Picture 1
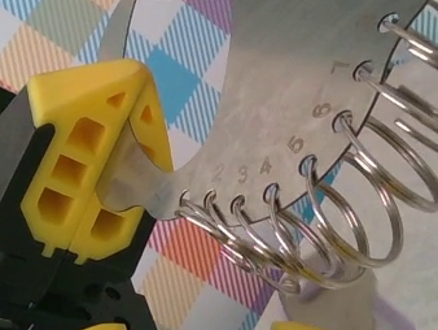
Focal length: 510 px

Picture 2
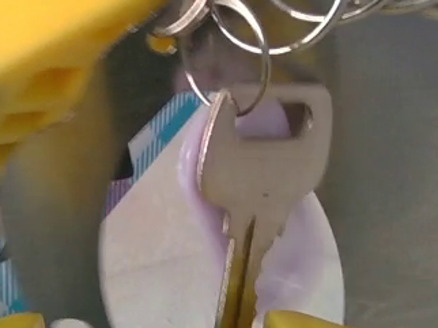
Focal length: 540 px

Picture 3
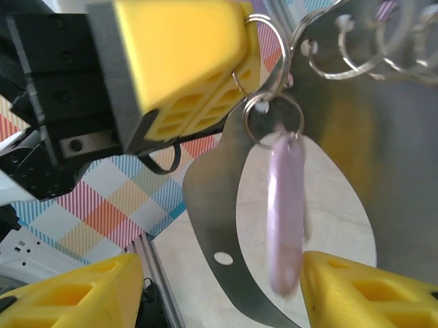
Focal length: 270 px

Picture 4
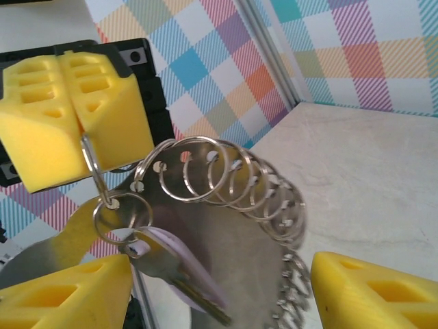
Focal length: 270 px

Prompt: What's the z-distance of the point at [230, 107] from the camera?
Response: ~853 millimeters

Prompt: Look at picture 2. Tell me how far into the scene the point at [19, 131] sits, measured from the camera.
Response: ~89 millimeters

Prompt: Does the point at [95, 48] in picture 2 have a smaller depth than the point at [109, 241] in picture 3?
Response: yes

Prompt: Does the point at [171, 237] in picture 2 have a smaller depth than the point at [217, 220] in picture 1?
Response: no

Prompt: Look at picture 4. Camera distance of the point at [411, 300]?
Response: ~66 millimeters

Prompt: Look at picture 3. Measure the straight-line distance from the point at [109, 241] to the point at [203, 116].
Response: ~791 millimeters

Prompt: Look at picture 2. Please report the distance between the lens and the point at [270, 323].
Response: ~89 millimeters

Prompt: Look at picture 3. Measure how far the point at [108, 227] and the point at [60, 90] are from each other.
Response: ~735 millimeters

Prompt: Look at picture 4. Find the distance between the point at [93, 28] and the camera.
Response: ~152 millimeters

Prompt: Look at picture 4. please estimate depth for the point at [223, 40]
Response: ~782 millimeters

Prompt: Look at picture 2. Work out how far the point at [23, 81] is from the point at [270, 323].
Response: ~55 millimeters

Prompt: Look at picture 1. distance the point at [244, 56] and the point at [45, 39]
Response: ~667 millimeters

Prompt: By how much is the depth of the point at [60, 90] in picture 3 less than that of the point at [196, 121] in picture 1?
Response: 676 millimeters

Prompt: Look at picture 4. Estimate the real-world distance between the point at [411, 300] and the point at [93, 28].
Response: ~184 millimeters

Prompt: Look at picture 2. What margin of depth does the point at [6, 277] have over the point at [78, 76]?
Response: ~677 millimeters

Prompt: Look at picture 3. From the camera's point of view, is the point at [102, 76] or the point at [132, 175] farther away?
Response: the point at [132, 175]

